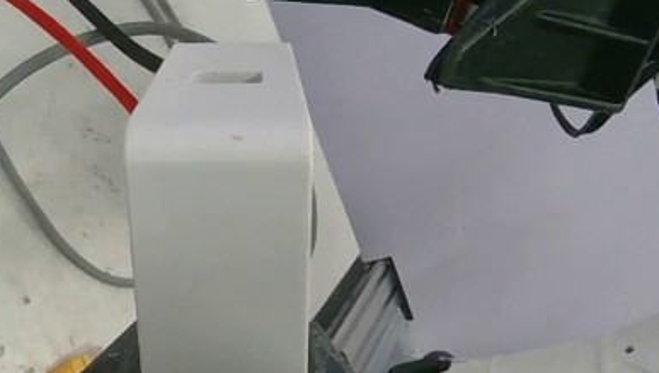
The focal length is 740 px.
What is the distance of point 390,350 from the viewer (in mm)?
925

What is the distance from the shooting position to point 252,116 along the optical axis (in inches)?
3.57

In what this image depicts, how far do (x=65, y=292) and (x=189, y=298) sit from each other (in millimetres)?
411

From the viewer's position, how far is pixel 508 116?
0.845 meters

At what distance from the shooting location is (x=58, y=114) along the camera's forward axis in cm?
50.1

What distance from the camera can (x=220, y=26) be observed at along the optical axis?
0.732 m

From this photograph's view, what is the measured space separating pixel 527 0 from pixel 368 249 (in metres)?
0.752

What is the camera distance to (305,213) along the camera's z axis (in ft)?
0.290

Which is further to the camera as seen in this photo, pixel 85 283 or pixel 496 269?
pixel 496 269

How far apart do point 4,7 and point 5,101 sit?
0.218 ft

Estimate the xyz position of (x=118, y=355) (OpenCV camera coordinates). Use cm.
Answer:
(-3.3, 2.7, 11.2)

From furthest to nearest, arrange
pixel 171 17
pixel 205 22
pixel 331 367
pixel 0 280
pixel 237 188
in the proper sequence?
pixel 205 22 → pixel 171 17 → pixel 0 280 → pixel 331 367 → pixel 237 188

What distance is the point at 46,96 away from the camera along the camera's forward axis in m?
0.494

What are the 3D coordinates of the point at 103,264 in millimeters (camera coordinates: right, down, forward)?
(-160, 55, 505)

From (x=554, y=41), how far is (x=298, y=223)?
0.580ft

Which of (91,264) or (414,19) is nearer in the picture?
(414,19)

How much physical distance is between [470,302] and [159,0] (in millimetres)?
540

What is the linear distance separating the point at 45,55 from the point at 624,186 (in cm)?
61.9

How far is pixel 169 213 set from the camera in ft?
0.285

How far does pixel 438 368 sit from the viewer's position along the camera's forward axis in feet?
2.139

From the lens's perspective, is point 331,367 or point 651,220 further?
point 651,220

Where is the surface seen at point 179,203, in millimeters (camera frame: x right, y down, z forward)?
(-18, 2, 86)

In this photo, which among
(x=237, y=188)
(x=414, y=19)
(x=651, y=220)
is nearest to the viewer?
(x=237, y=188)
